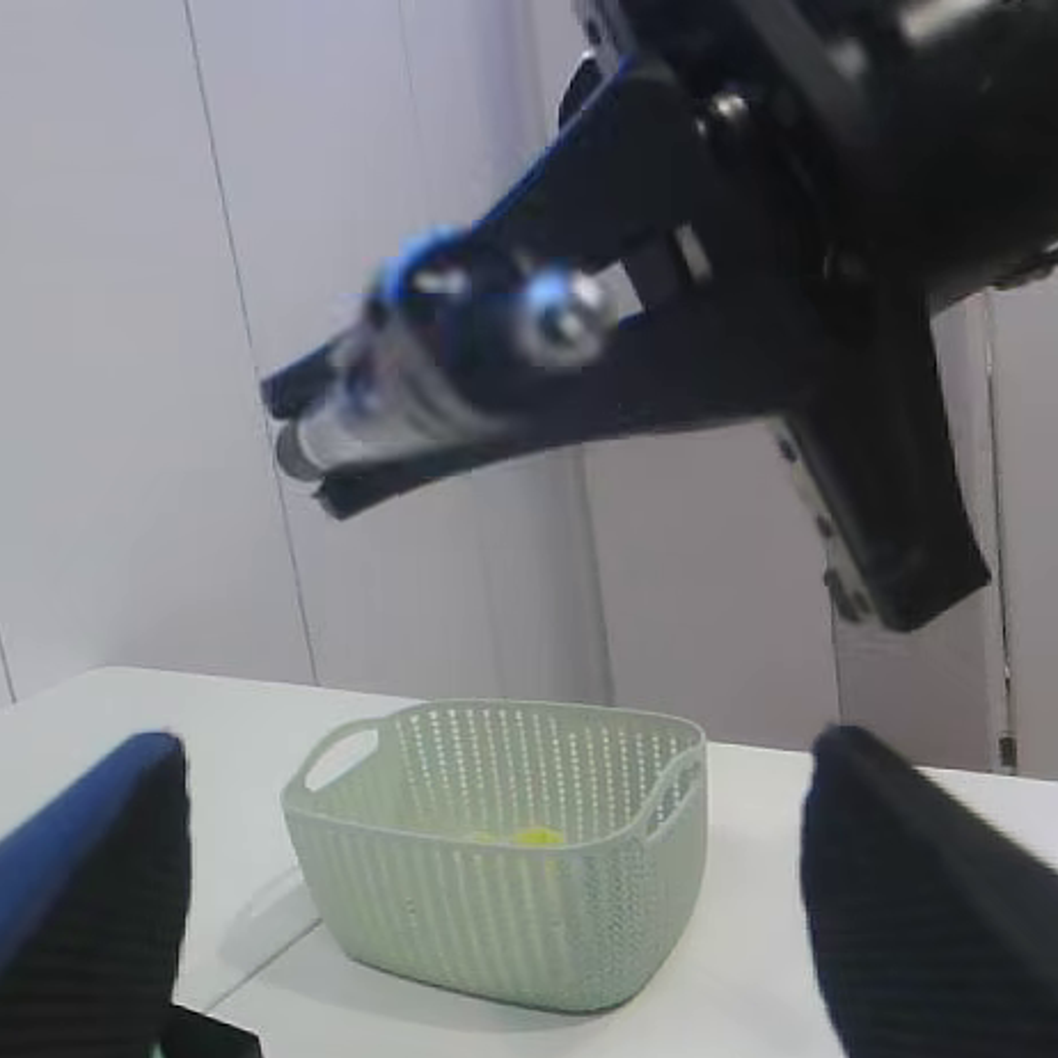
- Am I right that the basket is wider than 11 cm?
A. Yes
B. No
- A. Yes
- what is distance of the basket to the camera
A. 103.0 cm
B. 51.2 cm
C. 146.2 cm
D. 72.6 cm
- B. 51.2 cm
